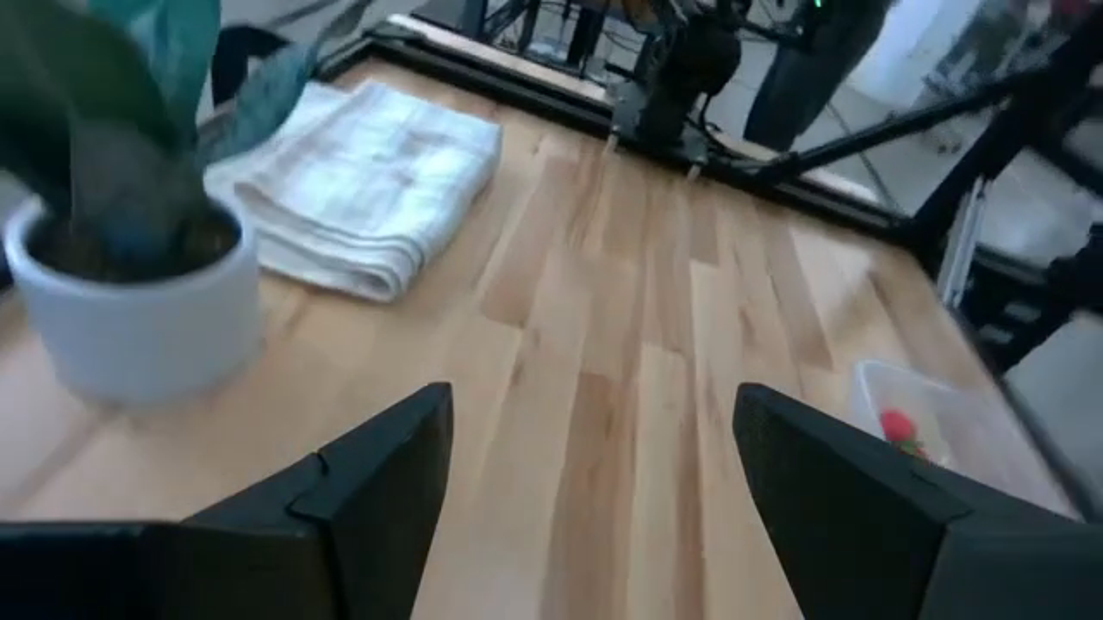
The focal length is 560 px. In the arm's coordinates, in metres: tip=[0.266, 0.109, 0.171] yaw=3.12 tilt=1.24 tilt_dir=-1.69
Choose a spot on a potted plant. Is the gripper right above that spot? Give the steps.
Potted plant: pixel (131, 255)
Spot straight below the gripper: below the picture
Offset right in the picture: about -0.181 m
Offset up in the picture: about 0.137 m
Picture right, in the arm's axes = (cos(yaw), sin(yaw)) = (cos(3.12), sin(3.12)) = (-1.000, 0.022)
Picture up, in the arm's axes = (-sin(yaw), cos(yaw)) = (-0.022, -1.000)
Move = offset right * picture right + offset up * picture up = -0.181 * (-1.000, 0.022) + 0.137 * (-0.022, -1.000) = (0.178, -0.141) m
Goal = tip + move = (0.266, 0.109) + (0.178, -0.141) = (0.444, -0.032) m
Distance to move = sqrt(0.178^2 + (-0.141)^2) = 0.227 m
Lined up (within 0.02 m)? 0.227 >= 0.02, so no
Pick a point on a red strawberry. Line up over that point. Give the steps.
Red strawberry: pixel (898, 424)
Spot straight below the gripper: below the picture
Offset right in the picture: about 0.292 m
Offset up in the picture: about 0.189 m
Picture right, in the arm's axes = (cos(yaw), sin(yaw)) = (cos(3.12), sin(3.12)) = (-1.000, 0.022)
Picture up, in the arm's axes = (-sin(yaw), cos(yaw)) = (-0.022, -1.000)
Move = offset right * picture right + offset up * picture up = 0.292 * (-1.000, 0.022) + 0.189 * (-0.022, -1.000) = (-0.296, -0.183) m
Goal = tip + move = (0.266, 0.109) + (-0.296, -0.183) = (-0.030, -0.074) m
Distance to move = sqrt((-0.296)^2 + (-0.183)^2) = 0.348 m
Lined up to begin with (within 0.02 m)? 0.348 >= 0.02, so no
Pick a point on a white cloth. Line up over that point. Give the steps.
White cloth: pixel (362, 181)
Spot straight below the gripper: below the picture
Offset right in the picture: about -0.126 m
Offset up in the picture: about 0.328 m
Picture right, in the arm's axes = (cos(yaw), sin(yaw)) = (cos(3.12), sin(3.12)) = (-1.000, 0.022)
Picture up, in the arm's axes = (-sin(yaw), cos(yaw)) = (-0.022, -1.000)
Move = offset right * picture right + offset up * picture up = -0.126 * (-1.000, 0.022) + 0.328 * (-0.022, -1.000) = (0.119, -0.331) m
Goal = tip + move = (0.266, 0.109) + (0.119, -0.331) = (0.385, -0.222) m
Distance to move = sqrt(0.119^2 + (-0.331)^2) = 0.352 m
Lined up to begin with (within 0.02 m)? 0.352 >= 0.02, so no
